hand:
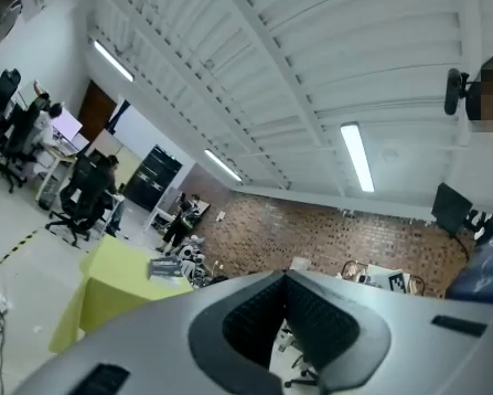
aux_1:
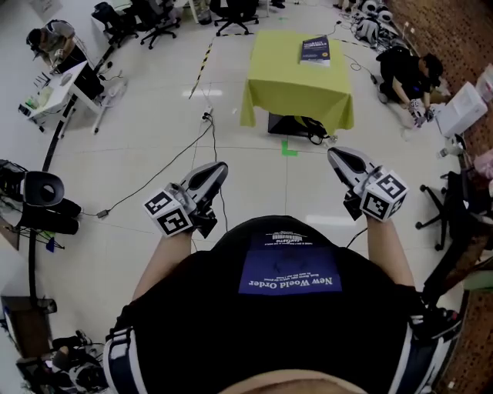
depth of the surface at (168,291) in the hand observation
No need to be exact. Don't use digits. Eighty-two centimetres
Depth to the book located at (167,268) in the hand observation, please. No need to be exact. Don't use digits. Ninety-nine centimetres
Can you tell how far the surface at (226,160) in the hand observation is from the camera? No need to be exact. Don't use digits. Four hundred seventy-five centimetres
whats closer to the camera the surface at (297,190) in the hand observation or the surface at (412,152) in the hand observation The surface at (412,152) in the hand observation
